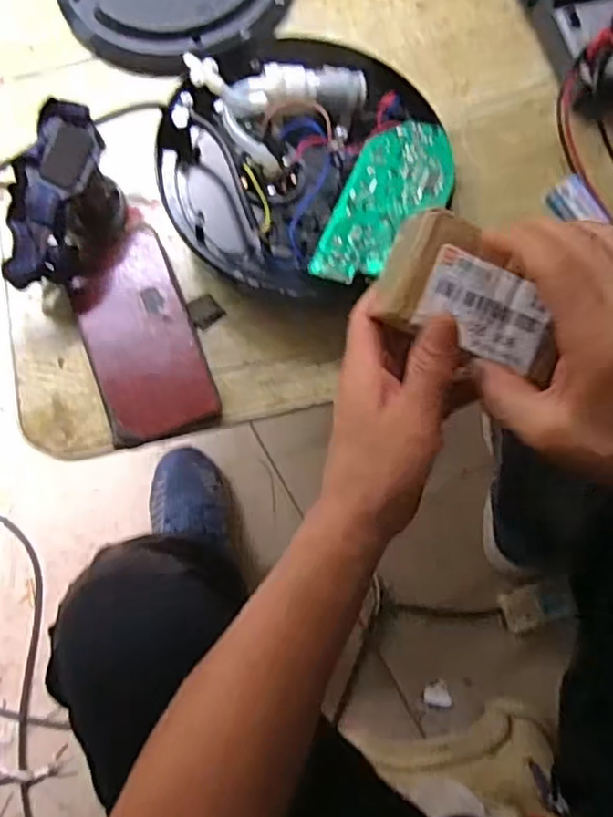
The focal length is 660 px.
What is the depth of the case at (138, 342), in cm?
49.6
